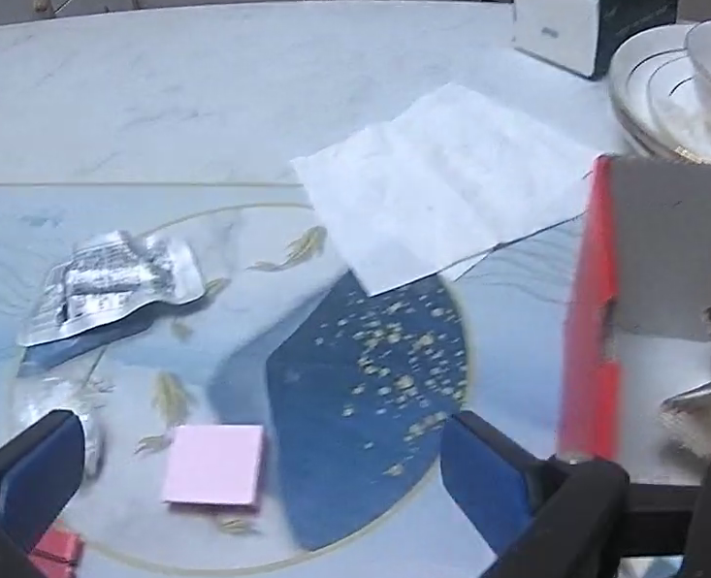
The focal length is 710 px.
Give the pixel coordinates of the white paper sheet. (437, 184)
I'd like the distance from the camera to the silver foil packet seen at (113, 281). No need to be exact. 399 millimetres.
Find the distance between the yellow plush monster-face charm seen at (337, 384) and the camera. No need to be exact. No yellow plush monster-face charm visible.
